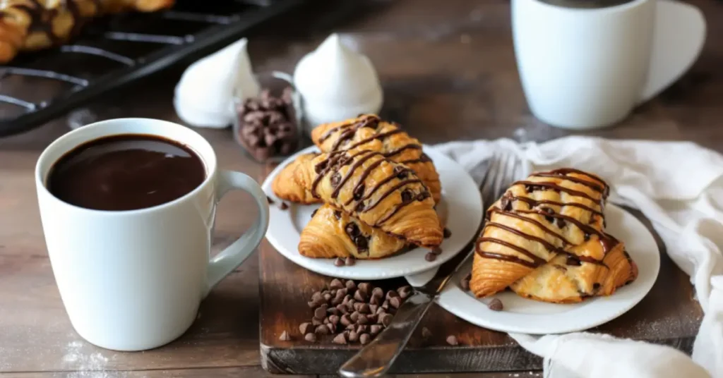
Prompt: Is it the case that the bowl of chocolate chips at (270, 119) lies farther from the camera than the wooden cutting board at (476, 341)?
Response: yep

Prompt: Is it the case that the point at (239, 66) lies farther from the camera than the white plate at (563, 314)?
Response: yep

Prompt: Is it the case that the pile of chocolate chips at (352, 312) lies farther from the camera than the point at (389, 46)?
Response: nope

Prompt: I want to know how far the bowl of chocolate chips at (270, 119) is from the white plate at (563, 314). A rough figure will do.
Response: 26 cm

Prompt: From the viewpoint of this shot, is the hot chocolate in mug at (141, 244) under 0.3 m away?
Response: nope

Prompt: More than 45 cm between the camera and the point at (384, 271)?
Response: yep

